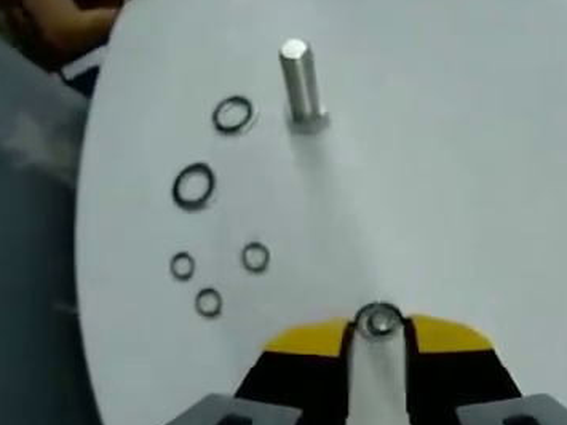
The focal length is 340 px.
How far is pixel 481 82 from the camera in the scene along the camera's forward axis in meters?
0.219

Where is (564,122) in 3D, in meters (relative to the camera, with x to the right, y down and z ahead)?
(0.219, -0.067, 0.192)

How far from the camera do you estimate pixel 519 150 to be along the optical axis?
7.62 inches

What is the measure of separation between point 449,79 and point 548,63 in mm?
112

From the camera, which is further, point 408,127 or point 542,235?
point 408,127

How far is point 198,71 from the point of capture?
0.277 m

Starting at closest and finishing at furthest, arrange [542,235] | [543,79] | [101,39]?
[542,235]
[543,79]
[101,39]

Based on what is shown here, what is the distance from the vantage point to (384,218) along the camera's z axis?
199 mm

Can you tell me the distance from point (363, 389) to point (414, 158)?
14.8 cm

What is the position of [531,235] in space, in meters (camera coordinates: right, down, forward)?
(0.154, 0.020, 0.173)

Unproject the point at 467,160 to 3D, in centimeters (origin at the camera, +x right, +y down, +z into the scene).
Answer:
(12.2, -3.3, 20.0)

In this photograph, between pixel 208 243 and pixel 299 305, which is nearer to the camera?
pixel 299 305

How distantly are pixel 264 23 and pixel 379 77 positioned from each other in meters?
0.131

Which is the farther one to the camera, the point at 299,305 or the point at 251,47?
the point at 251,47

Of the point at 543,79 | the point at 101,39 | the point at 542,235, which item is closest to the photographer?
the point at 542,235

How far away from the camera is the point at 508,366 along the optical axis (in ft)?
0.494

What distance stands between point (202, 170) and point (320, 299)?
0.121m

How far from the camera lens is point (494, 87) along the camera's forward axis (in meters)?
0.216

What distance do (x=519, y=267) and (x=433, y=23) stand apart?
0.747 ft

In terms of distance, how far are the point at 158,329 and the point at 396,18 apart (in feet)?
1.044

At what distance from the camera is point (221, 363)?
18.8 centimetres

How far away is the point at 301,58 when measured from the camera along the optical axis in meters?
0.173

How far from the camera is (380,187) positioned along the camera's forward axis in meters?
0.206
